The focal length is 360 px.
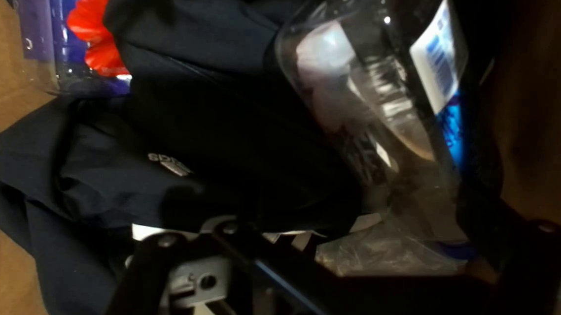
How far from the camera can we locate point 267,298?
0.306ft

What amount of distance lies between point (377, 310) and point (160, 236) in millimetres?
66

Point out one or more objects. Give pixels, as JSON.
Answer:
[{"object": "clear bottle", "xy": [381, 103]}, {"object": "purple see-through container", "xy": [61, 44]}]

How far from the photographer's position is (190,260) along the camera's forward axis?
10.9 centimetres

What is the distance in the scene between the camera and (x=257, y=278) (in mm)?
93

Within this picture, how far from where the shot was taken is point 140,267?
0.320 ft

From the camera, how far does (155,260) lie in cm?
9.9

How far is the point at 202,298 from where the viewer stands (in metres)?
0.114

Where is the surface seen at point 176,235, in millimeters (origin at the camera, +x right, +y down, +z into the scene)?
(-31, 24, 111)

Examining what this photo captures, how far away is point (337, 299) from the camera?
0.077 metres

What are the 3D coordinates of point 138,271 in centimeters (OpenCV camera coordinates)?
(-3.7, 3.0, 9.6)

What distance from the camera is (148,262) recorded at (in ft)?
0.325
